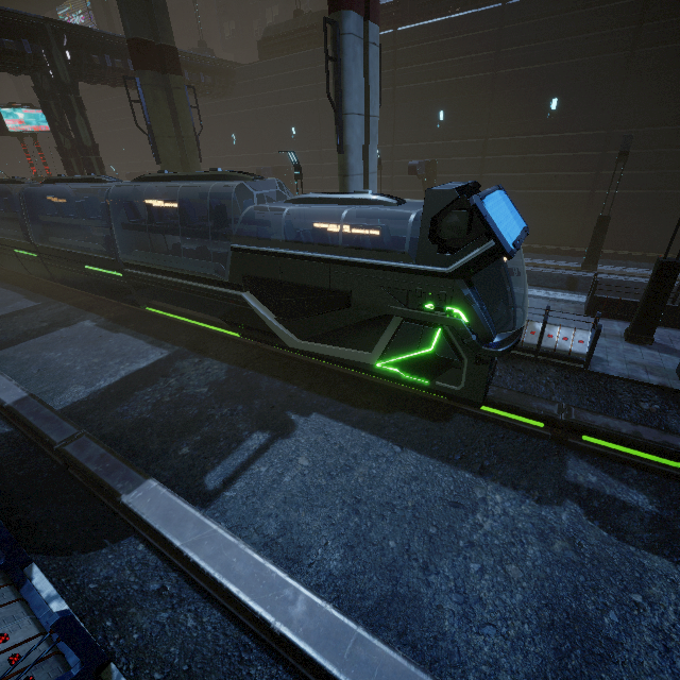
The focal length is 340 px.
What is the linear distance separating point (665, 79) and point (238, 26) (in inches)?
1507

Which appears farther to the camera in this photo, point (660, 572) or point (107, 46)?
point (107, 46)

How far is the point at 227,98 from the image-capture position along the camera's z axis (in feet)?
93.8

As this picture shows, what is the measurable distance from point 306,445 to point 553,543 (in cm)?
546

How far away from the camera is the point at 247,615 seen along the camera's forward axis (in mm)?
5312

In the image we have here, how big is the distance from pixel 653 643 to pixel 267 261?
33.9 ft

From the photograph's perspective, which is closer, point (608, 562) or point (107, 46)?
point (608, 562)

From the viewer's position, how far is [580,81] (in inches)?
680

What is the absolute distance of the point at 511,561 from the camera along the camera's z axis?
19.8 feet

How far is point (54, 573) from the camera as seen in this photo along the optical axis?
5391 mm

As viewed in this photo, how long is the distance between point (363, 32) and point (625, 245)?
58.7 feet

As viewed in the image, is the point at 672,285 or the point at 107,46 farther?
the point at 107,46

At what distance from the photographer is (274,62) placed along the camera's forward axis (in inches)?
982

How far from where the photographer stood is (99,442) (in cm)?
809

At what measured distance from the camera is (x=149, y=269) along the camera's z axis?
12.8 m

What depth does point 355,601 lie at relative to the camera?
5.59 metres

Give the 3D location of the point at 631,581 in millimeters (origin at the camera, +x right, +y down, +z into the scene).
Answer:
(4862, 4030, 5668)

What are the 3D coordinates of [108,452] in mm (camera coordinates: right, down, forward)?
(-5299, 2571, 7797)

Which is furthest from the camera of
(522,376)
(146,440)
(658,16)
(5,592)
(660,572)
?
(658,16)

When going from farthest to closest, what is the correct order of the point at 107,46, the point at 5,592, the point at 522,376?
the point at 107,46 > the point at 522,376 > the point at 5,592

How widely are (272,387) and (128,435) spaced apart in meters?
4.14

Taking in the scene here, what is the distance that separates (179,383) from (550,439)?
11.1 meters

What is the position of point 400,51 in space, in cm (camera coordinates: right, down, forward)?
(364, -1749, 2061)
